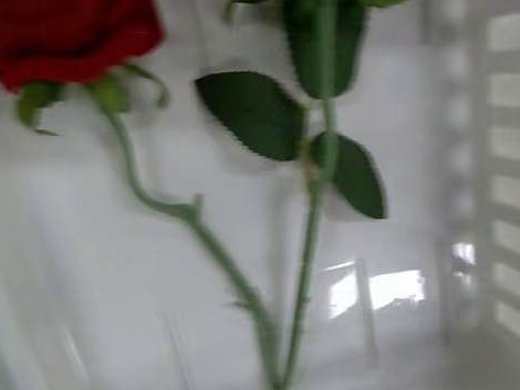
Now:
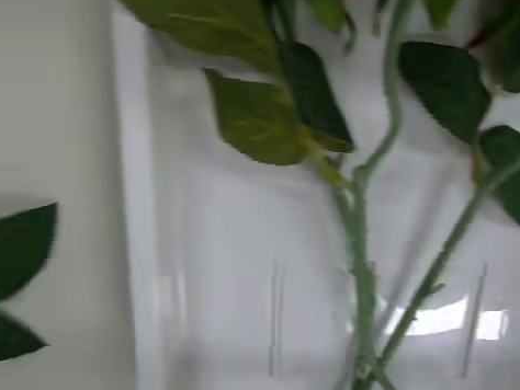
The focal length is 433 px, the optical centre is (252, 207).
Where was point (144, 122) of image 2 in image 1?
out of view
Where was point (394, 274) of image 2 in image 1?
[272, 295]
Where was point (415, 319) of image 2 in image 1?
[307, 329]
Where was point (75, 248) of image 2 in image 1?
out of view
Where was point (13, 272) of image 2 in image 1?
out of view
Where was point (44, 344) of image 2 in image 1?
out of view
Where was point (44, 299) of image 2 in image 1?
out of view
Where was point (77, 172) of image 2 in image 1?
out of view
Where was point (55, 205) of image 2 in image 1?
out of view
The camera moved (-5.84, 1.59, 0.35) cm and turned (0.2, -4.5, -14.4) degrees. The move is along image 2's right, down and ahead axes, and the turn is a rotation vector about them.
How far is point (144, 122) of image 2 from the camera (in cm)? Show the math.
Match in image 1: out of view, so can't triangulate
Depth ≈ 17.4 cm
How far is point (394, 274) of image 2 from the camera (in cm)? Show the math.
Match in image 1: (272, 295)
Lens distortion: small
With the camera's turn undone = (272, 295) rotated by (-0.2, 4.5, 14.4) degrees = (283, 303)
Disparity in x = 283 - 394 = -111 px
Pixels from centre = 283 - 252 = 31 px
Depth = (focal length · move right - pixels from centre · move ahead) / disparity = (433 · (-5.84) - 31 · 0.35) / (-111) = (-2528.72 - 10.85) / (-111) = -2539.57 / (-111) = 22.9 cm
